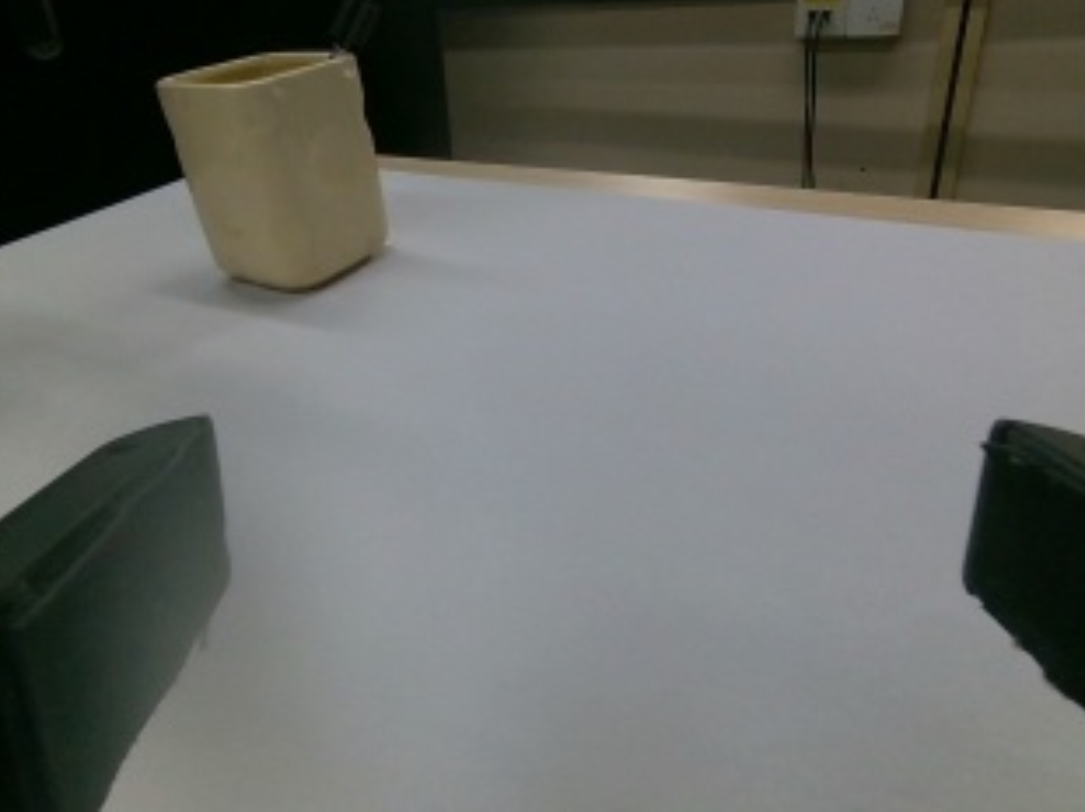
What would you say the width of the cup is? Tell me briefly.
About 0.095m across.

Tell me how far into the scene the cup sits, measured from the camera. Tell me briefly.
Estimated at 0.370m.

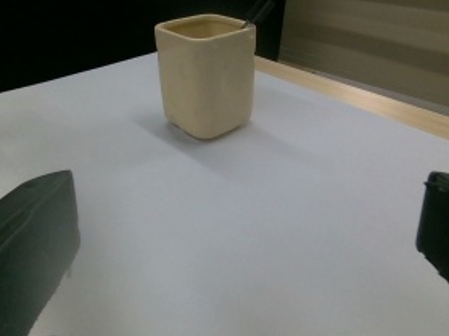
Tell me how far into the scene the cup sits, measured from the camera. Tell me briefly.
Estimated at 0.326m.

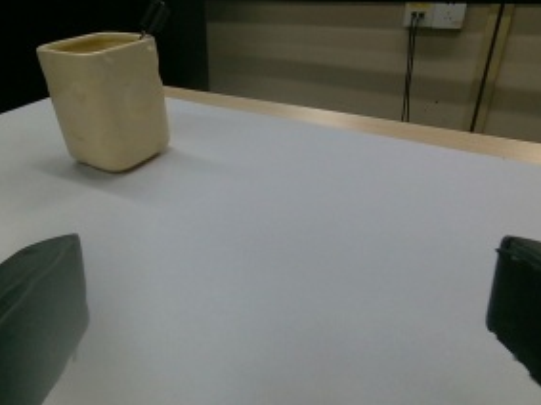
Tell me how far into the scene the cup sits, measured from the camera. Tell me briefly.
Estimated at 0.344m.

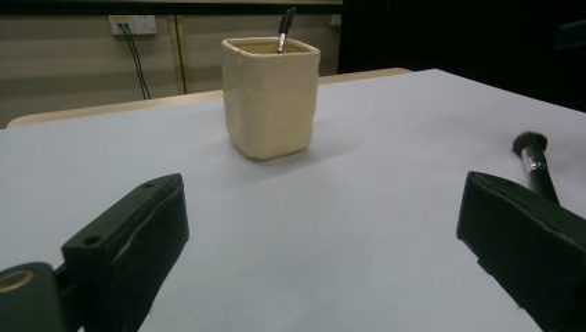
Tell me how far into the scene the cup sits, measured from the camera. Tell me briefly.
Estimated at 0.277m.

